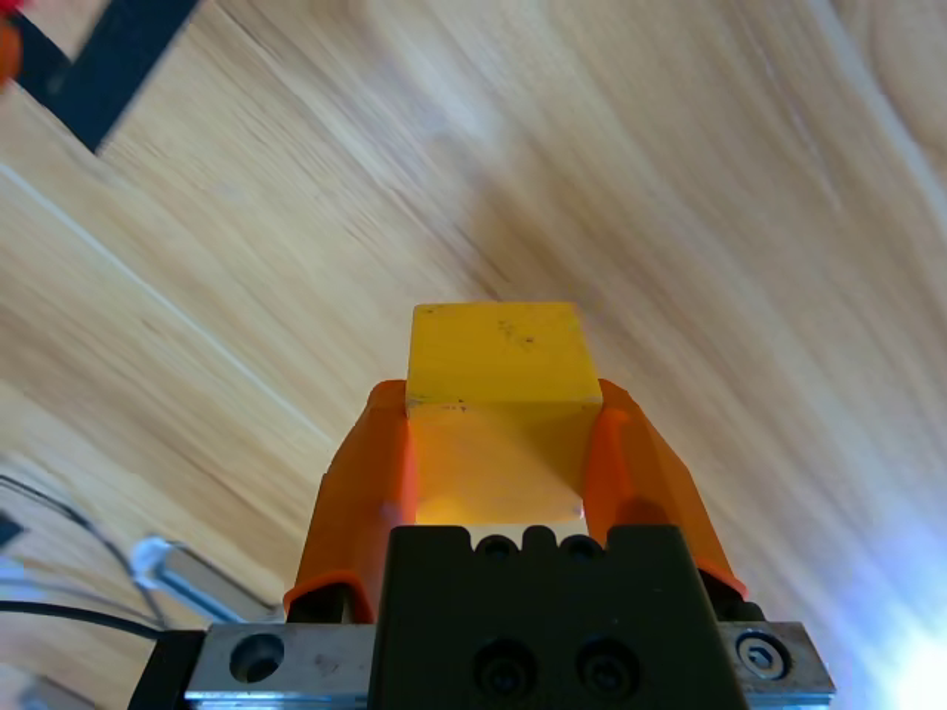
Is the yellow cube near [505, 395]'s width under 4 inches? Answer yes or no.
yes

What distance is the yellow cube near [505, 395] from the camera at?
120 millimeters

